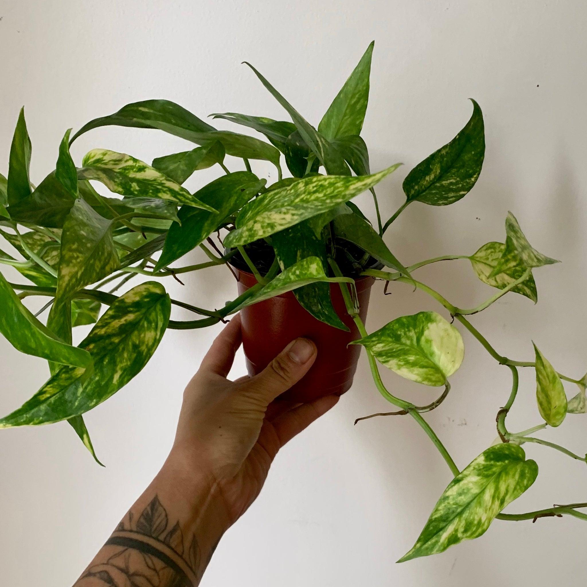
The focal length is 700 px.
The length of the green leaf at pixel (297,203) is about 119mm.
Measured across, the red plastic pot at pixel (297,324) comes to 112mm.
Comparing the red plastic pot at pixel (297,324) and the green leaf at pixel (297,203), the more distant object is the red plastic pot.
